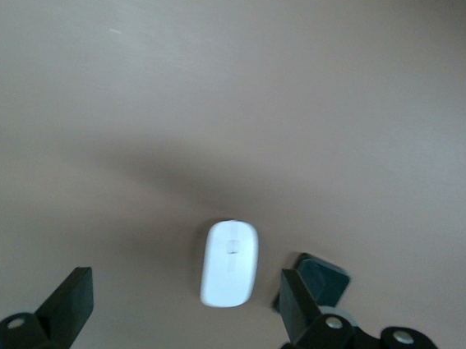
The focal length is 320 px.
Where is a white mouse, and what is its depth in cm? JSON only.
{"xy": [231, 252], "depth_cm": 37.4}
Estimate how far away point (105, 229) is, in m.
0.370
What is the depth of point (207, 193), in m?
0.375
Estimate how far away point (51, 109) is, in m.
0.339
